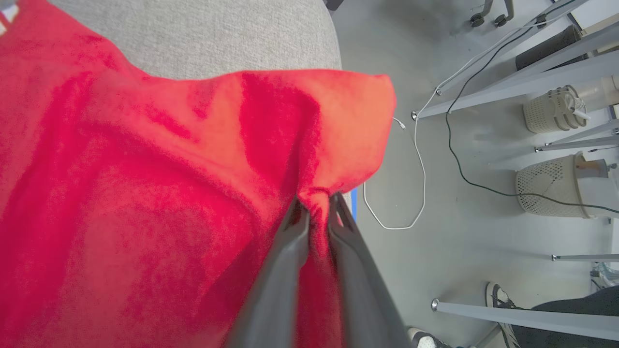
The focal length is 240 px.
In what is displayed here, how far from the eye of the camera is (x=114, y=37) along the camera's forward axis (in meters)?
0.148

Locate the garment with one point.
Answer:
[144,203]

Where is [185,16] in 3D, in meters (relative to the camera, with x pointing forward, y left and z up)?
(0.179, 0.094, 0.120)

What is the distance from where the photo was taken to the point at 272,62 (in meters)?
0.214

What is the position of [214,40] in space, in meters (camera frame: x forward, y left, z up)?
(0.187, 0.075, 0.106)

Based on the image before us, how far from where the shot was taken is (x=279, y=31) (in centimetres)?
22.8

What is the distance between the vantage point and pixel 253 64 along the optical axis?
20.3 centimetres

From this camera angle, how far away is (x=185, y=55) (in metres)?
0.172

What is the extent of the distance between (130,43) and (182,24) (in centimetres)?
4.1

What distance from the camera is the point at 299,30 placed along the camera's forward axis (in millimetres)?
246

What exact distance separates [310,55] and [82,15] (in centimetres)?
18.1

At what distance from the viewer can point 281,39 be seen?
22.6 centimetres

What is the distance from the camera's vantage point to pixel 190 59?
0.569 feet
